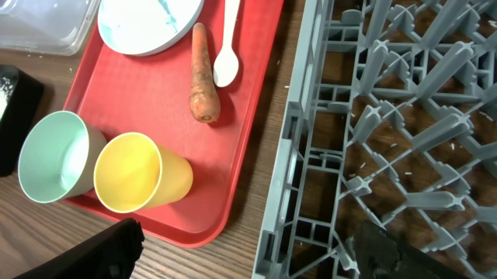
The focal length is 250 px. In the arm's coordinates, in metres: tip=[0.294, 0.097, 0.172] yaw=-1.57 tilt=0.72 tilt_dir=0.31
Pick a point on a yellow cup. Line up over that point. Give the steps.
Yellow cup: at (140, 174)
Spot straight below the gripper: (277, 218)
Offset right in the picture ~ -0.168 m
Offset up in the picture ~ 0.041 m
Picture right, in the arm's axes = (cos(yaw), sin(yaw)) = (cos(-1.57), sin(-1.57)) = (0.001, -1.000)
Picture up, in the arm's axes = (-sin(yaw), cos(yaw)) = (1.000, 0.001)
Move = offset right * picture right + offset up * picture up = -0.168 * (0.001, -1.000) + 0.041 * (1.000, 0.001) = (0.041, 0.168) m
New position = tip + move = (0.294, 0.097) + (0.041, 0.168) = (0.335, 0.265) m
Length of the move = sqrt(0.041**2 + 0.168**2) = 0.173 m
Lined up to begin with (within 0.02 m)? 0.173 >= 0.02, so no
